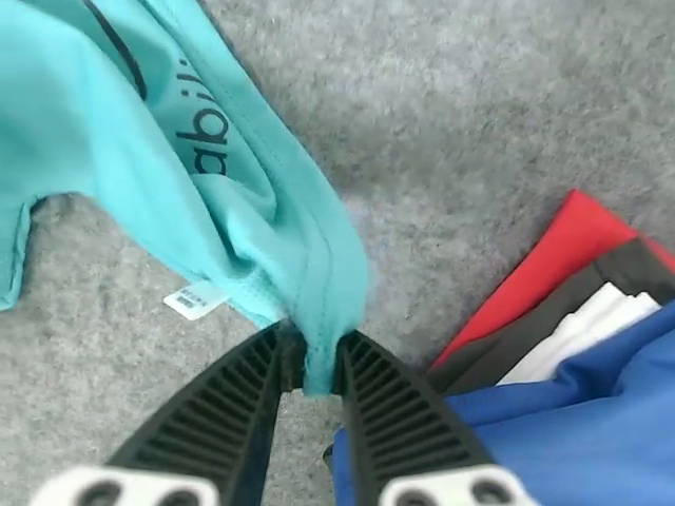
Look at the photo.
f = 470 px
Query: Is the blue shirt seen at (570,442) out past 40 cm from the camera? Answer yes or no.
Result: No.
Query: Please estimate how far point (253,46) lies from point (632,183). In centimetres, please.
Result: ~17.2 cm.
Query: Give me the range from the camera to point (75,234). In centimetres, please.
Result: ~20.3 cm.
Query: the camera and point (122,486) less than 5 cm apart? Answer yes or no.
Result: No.
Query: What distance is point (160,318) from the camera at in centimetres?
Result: ~21.6 cm.
